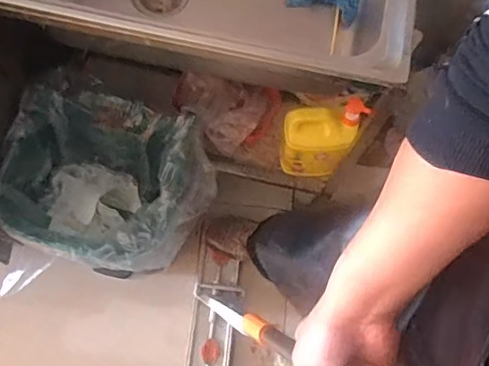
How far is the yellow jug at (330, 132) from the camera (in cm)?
106.5
